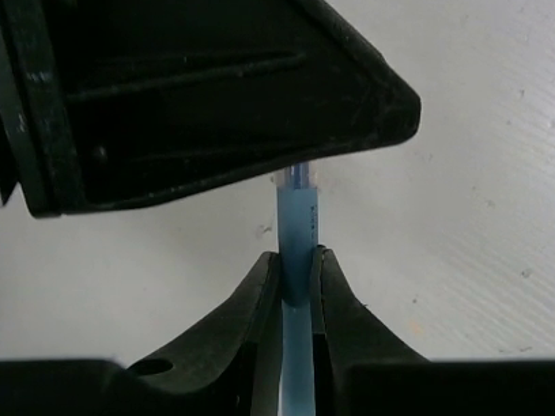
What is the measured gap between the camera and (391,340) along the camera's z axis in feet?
0.276

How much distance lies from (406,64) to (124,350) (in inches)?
8.51

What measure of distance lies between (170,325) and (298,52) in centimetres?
21.9

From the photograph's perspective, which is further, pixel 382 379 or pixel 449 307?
pixel 449 307

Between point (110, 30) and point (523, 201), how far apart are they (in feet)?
0.635

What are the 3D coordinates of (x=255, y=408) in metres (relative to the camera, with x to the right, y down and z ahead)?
(-0.002, 0.022, 0.061)

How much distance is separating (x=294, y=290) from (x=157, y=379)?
5.3cm

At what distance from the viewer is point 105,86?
0.326 ft

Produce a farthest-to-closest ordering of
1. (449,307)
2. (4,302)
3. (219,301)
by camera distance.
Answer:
(4,302), (219,301), (449,307)

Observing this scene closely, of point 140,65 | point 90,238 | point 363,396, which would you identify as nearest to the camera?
point 363,396

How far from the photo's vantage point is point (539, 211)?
22.9cm

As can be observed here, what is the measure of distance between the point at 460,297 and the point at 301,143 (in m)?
0.152

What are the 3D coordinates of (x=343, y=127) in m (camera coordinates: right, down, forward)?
(0.015, -0.019, 0.123)

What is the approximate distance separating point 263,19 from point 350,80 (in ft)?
0.078

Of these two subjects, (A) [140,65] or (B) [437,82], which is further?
(B) [437,82]

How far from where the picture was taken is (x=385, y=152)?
25.7 cm

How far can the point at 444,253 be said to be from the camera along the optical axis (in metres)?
0.244

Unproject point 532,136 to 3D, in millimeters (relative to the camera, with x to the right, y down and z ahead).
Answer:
(114, -32, 231)

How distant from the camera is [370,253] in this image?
257mm

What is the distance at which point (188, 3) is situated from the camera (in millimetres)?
103

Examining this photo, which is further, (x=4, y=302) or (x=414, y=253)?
(x=4, y=302)

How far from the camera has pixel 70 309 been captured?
324 millimetres

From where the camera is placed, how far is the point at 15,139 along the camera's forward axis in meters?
0.095
